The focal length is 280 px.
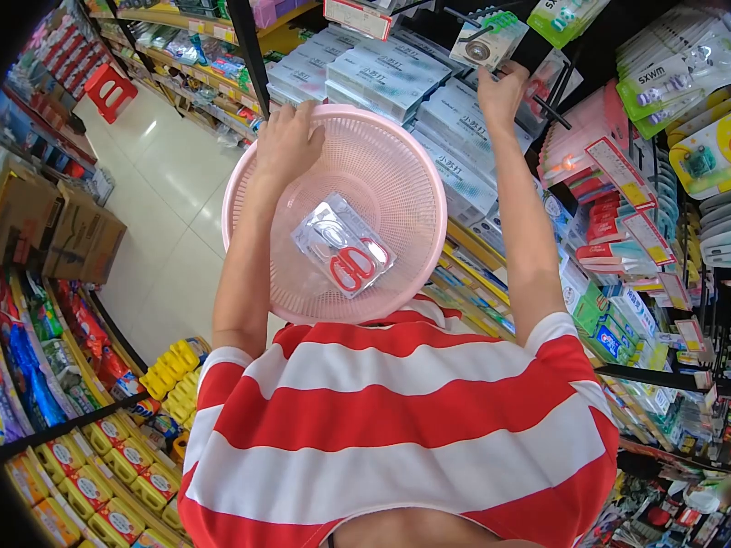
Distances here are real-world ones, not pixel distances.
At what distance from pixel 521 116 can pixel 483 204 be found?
10.77 inches

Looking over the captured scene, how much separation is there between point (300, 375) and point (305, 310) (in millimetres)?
184

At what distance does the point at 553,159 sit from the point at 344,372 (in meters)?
0.456

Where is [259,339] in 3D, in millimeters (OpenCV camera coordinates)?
(-135, 82, 334)

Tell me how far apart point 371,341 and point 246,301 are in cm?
15.0

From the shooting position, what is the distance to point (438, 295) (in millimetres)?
1218

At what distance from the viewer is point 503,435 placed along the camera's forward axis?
16.2cm

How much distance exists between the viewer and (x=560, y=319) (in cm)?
23.5

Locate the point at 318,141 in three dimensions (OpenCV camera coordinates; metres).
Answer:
(-0.063, -0.168, 0.328)

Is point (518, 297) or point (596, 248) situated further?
point (596, 248)

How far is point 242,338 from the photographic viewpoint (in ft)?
0.983

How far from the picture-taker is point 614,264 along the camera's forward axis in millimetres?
353

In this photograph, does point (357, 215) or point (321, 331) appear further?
point (357, 215)

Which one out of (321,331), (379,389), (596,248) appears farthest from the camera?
(596,248)

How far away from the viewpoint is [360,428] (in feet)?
0.603

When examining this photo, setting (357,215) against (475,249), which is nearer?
(357,215)

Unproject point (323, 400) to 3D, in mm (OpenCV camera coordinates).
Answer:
(-35, 101, 208)

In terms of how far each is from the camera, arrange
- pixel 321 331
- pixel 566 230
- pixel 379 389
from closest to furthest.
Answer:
pixel 379 389 → pixel 321 331 → pixel 566 230

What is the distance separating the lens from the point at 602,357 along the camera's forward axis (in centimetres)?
55.5

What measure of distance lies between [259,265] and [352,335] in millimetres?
135

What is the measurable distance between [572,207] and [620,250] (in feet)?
0.856

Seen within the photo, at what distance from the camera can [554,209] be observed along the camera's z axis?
19.76 inches

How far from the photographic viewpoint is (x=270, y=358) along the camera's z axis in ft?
0.809
